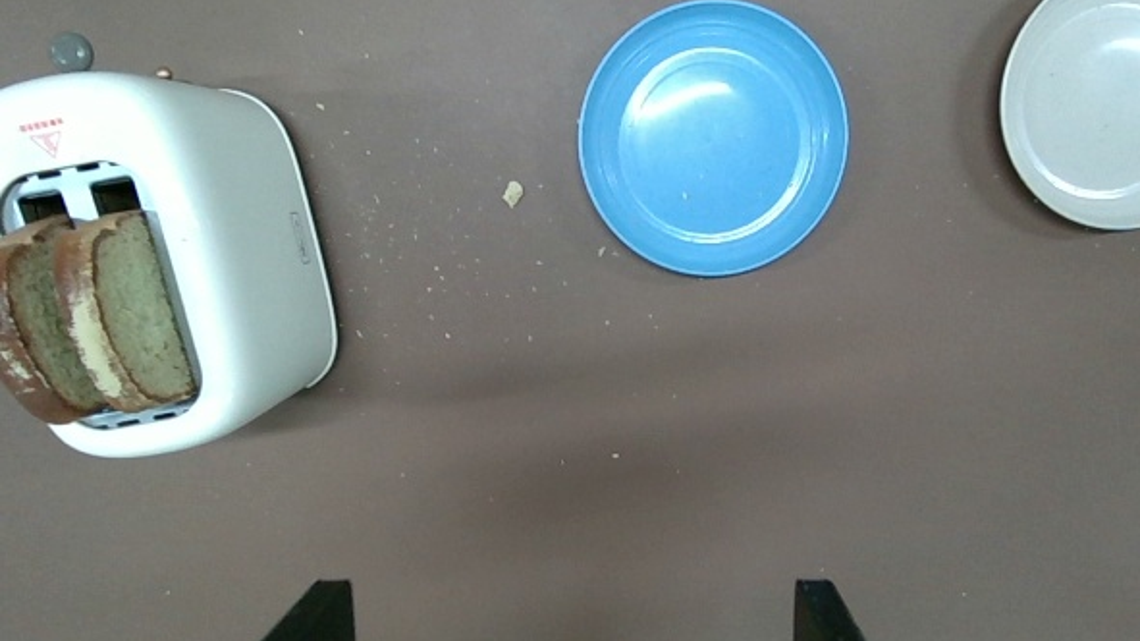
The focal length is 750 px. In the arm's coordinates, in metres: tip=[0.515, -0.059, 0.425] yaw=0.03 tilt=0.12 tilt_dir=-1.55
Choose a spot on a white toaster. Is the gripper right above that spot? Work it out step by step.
White toaster: pixel (242, 248)
Going straight down, the gripper lands at: (610, 279)
Error right in the picture ≈ -0.222 m
Error up in the picture ≈ 0.046 m
Picture right, in the arm's axes = (cos(yaw), sin(yaw)) = (cos(0.03), sin(0.03)) = (1.000, 0.030)
Picture up, in the arm's axes = (-sin(yaw), cos(yaw)) = (-0.030, 1.000)
Move = error right × picture right + error up × picture up = -0.222 × (1.000, 0.030) + 0.046 × (-0.030, 1.000) = (-0.223, 0.039) m
Goal = tip + move = (0.515, -0.059) + (-0.223, 0.039) = (0.292, -0.020) m
Length of the move = √((-0.223)² + 0.039²) = 0.226 m
Lined up (within 0.02 m)? 0.226 ≥ 0.02, so no
